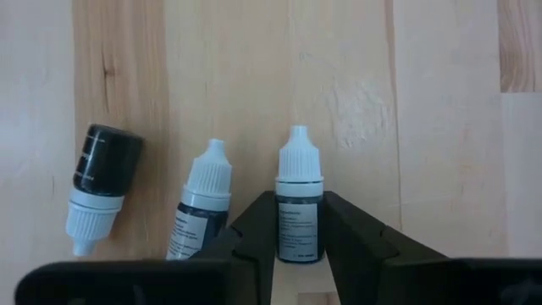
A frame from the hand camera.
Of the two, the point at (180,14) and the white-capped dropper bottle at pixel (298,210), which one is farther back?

point at (180,14)

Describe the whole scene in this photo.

Three small dark bottles with white, ridged, pointed caps are on a light wooden surface made of joined planks. One is between the dark gripper fingers at the bottom of the view, another is just to its left, and the third is farther left with its cap pointing toward the bottom of the photo.

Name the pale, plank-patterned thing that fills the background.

A light wooden surface

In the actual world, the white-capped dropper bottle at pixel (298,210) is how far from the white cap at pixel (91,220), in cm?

7.4

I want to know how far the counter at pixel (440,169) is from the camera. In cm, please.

11.3

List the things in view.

Three small dark bottles with white caps, a light wooden surface and a black two-fingered gripper are in view.

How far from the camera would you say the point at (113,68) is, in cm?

11.4

